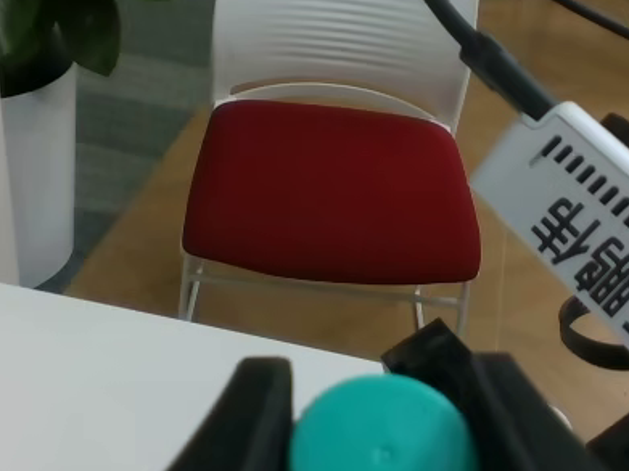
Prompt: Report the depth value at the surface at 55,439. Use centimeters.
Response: 56.1

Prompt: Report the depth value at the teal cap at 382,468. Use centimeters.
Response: 10.2

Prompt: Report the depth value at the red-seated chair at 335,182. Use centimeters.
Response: 128.3

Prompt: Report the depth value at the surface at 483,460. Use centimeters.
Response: 10.3

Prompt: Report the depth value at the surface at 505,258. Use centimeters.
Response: 188.8

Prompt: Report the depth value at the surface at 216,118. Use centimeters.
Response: 140.1

